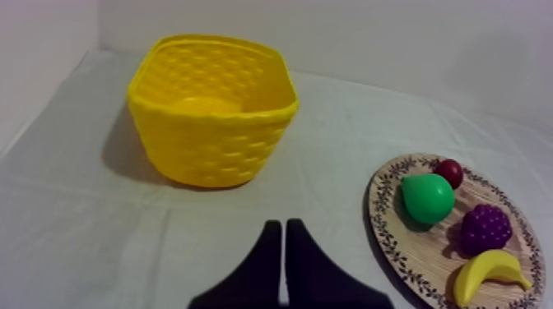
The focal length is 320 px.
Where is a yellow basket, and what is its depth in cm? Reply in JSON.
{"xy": [214, 102], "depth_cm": 51.9}
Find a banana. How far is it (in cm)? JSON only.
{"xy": [494, 265], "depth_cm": 30.9}
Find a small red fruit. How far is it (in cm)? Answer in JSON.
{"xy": [448, 168], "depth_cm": 43.7}
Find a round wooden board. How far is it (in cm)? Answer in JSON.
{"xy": [425, 257], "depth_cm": 34.8}
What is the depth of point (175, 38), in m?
0.443
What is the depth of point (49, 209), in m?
0.299
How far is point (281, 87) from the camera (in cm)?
42.2
